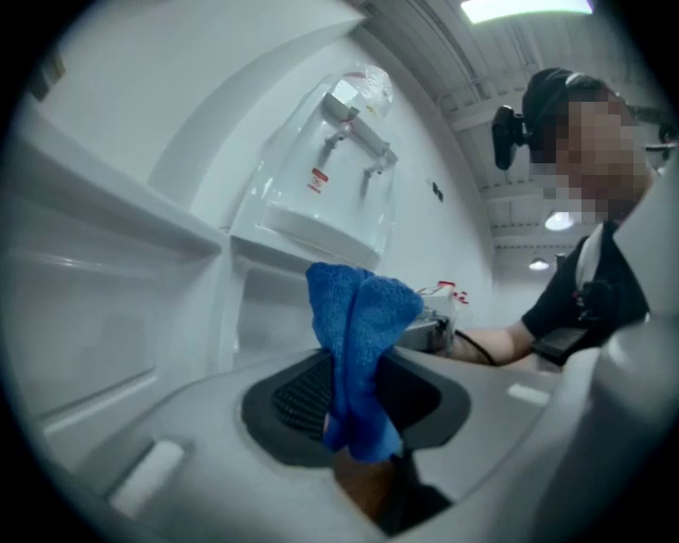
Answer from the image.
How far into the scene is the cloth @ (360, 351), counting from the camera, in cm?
~9 cm
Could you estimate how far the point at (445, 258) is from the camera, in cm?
~122 cm
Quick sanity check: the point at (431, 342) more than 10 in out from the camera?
no
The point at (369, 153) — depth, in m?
~0.34 m
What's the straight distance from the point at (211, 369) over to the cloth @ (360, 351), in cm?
~22 cm
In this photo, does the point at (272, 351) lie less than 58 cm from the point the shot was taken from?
yes
